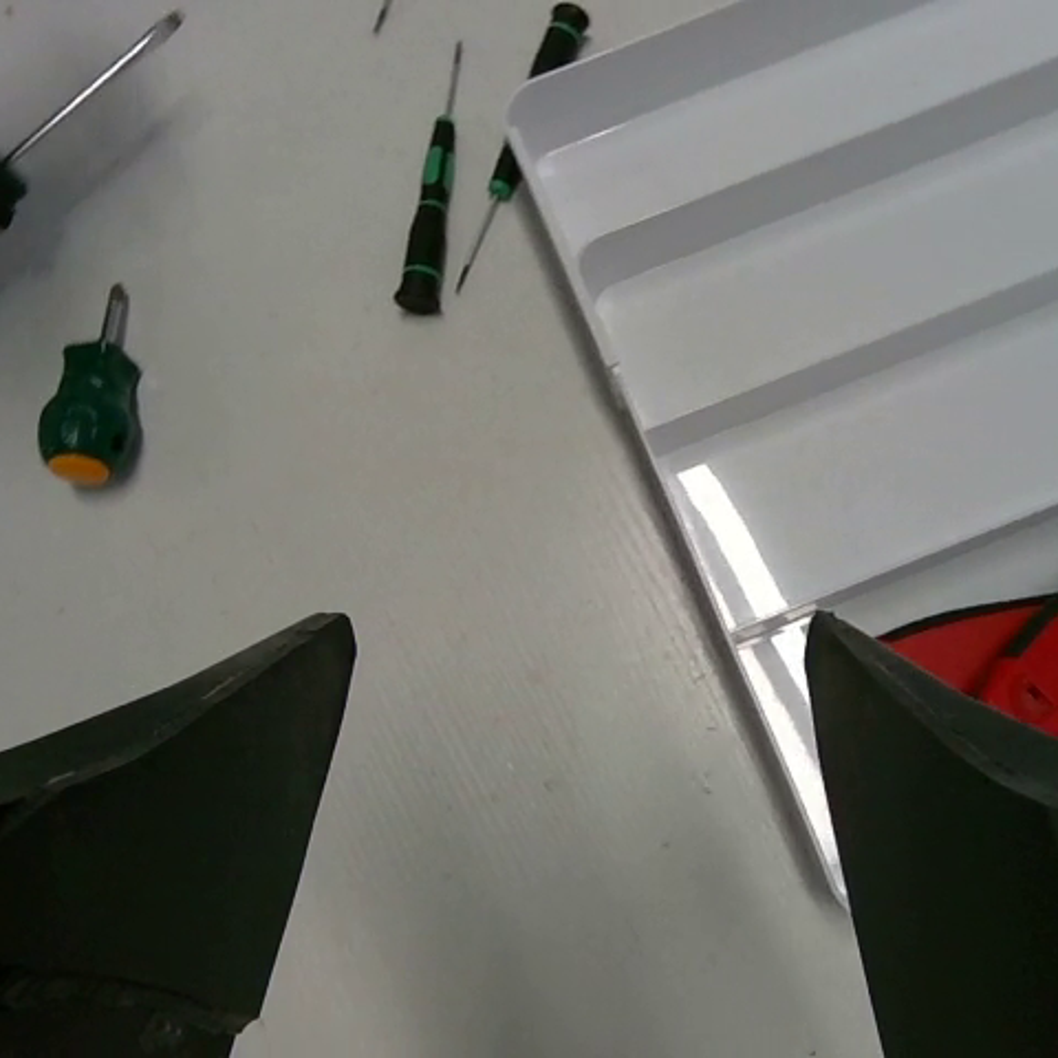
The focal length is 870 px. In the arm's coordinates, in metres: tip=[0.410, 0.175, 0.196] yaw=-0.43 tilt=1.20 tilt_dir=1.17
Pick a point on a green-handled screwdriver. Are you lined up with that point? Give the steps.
Green-handled screwdriver: at (424, 270)
Where the gripper would land if lowered vertically: (633, 734)
Error right in the image: about -0.088 m
Error up in the image: about 0.192 m
Image right, in the arm's axes = (cos(yaw), sin(yaw)) = (cos(-0.43), sin(-0.43)) = (0.909, -0.417)
Image up, in the arm's axes = (-sin(yaw), cos(yaw)) = (0.417, 0.909)
Move = error right * image right + error up * image up = -0.088 * (0.909, -0.417) + 0.192 * (0.417, 0.909) = (0.000, 0.211) m
Target = tip + move = (0.410, 0.175) + (0.000, 0.211) = (0.410, 0.386) m
Distance to move = sqrt(0.000^2 + 0.211^2) = 0.211 m
Lined up (within 0.02 m)? 0.211 >= 0.02, so no
